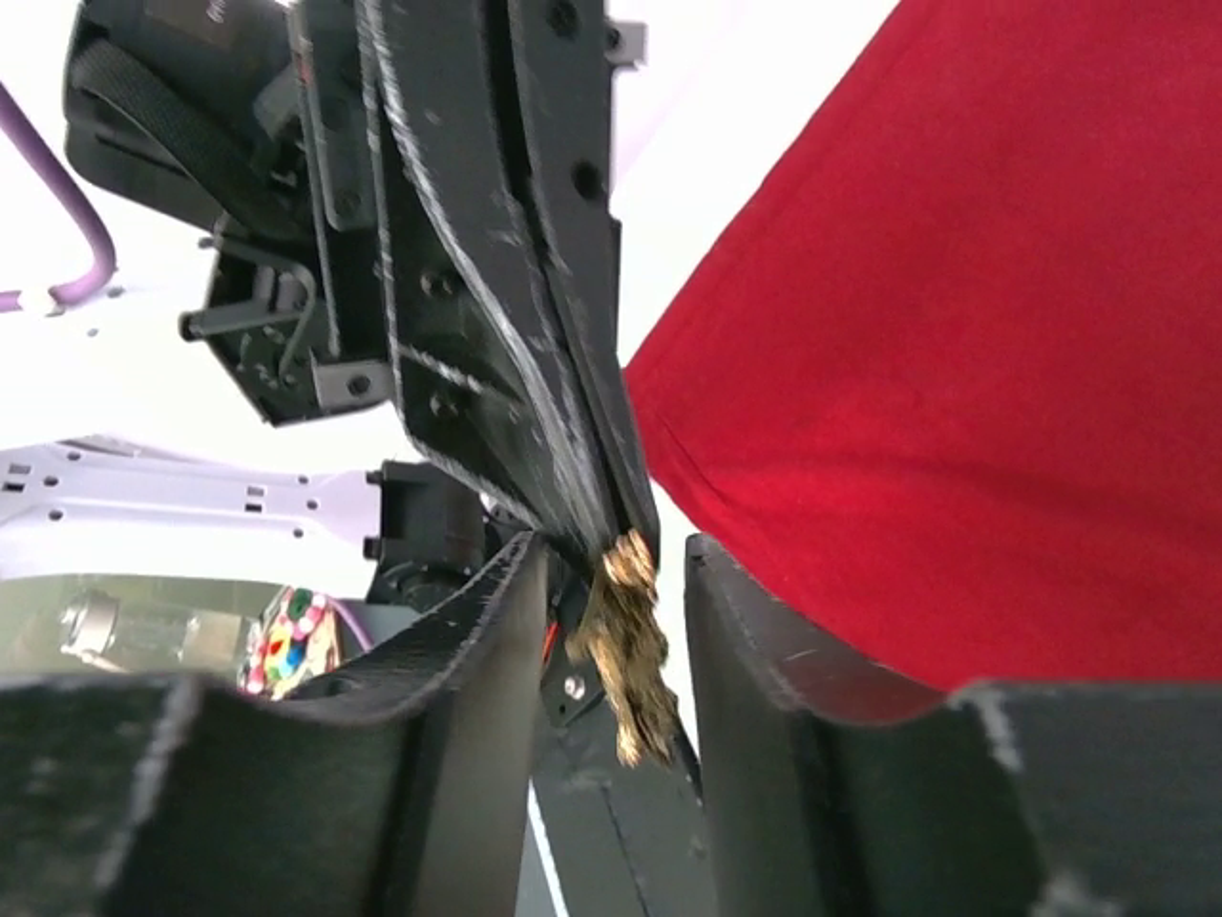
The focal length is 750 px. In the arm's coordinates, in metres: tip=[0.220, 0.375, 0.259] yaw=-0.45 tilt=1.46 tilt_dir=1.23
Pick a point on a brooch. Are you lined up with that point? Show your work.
Brooch: pixel (627, 660)
Going straight down, the gripper lands at: (613, 548)
Gap right in the picture ~ 0.007 m
Gap up in the picture ~ -0.024 m
Picture right, in the arm's axes = (cos(yaw), sin(yaw)) = (cos(-0.45), sin(-0.45)) = (0.900, -0.435)
Picture up, in the arm's axes = (-sin(yaw), cos(yaw)) = (0.435, 0.900)
Move = gap right * picture right + gap up * picture up = 0.007 * (0.900, -0.435) + (-0.024) * (0.435, 0.900) = (-0.004, -0.025) m
Target = tip + move = (0.220, 0.375) + (-0.004, -0.025) = (0.216, 0.350) m
Distance to move = sqrt((-0.004)**2 + (-0.025)**2) = 0.025 m
Lined up (within 0.02 m)? 0.025 >= 0.02, so no
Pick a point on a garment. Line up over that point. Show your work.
Garment: pixel (955, 381)
Going straight down, the gripper lands at: (613, 548)
Gap right in the picture ~ 0.007 m
Gap up in the picture ~ 0.156 m
Picture right, in the arm's axes = (cos(yaw), sin(yaw)) = (cos(-0.45), sin(-0.45)) = (0.900, -0.435)
Picture up, in the arm's axes = (-sin(yaw), cos(yaw)) = (0.435, 0.900)
Move = gap right * picture right + gap up * picture up = 0.007 * (0.900, -0.435) + 0.156 * (0.435, 0.900) = (0.074, 0.137) m
Target = tip + move = (0.220, 0.375) + (0.074, 0.137) = (0.294, 0.512) m
Distance to move = sqrt(0.074**2 + 0.137**2) = 0.156 m
Lined up before moving (within 0.02 m)? 0.156 >= 0.02, so no
